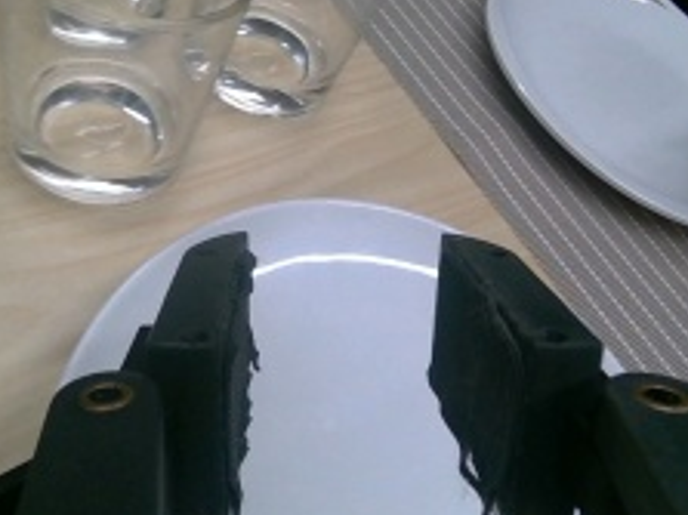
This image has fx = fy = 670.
Give me the depth of pixel x=430, y=72. Measure in meters. No need to be exact. -> 0.34
Please tell me the depth of pixel x=359, y=226 as seen from the camera. Measure in meters. No need to be exact. -> 0.24
Tell me if pixel x=347, y=269 is beyond 0.1 m from the camera. -> Yes.
Can you tell me which is farther away, pixel x=251, y=479 or pixel x=513, y=504? -> pixel x=251, y=479
Report the point-to-point distance between pixel x=427, y=408 and pixel x=359, y=226. Measure in meters. No need to be exact. -> 0.07
Estimate how far from the lens pixel x=427, y=408 is. Measure in meters. No need to be exact. -> 0.23
How far away from the viewer does pixel x=155, y=276 sit (meters)? No need to be exact. -> 0.19
